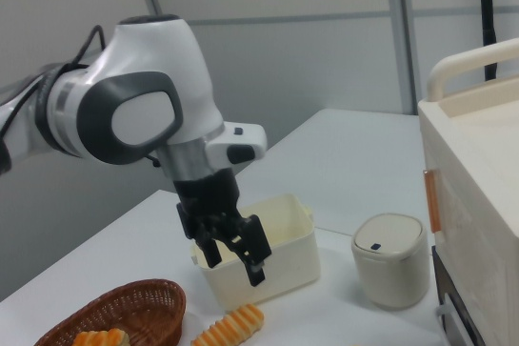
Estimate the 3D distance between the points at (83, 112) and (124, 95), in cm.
4.2
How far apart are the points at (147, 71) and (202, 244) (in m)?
0.279
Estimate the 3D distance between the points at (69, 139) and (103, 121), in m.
0.053
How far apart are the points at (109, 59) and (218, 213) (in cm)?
21.8
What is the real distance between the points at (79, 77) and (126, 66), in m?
0.050
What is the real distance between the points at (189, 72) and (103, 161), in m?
0.133
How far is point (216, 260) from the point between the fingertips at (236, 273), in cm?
4.4
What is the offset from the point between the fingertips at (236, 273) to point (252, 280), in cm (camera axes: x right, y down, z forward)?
2.6, 0.6, -4.4
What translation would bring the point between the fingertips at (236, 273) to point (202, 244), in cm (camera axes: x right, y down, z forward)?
-4.8, -3.9, 0.2
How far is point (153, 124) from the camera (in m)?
0.592
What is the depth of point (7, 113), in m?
0.612
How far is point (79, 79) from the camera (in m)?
0.583
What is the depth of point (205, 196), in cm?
69.4
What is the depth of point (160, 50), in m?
0.600
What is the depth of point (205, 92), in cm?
64.7
